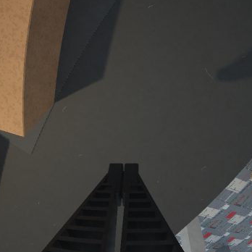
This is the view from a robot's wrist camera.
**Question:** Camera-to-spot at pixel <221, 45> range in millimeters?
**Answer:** I'd estimate 168 mm.

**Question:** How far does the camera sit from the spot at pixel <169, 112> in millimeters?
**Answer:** Looks like 205 mm.

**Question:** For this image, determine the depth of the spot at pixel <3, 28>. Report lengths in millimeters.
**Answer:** Approximately 110 mm.

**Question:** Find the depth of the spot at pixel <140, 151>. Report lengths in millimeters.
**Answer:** It's roughly 231 mm from the lens.

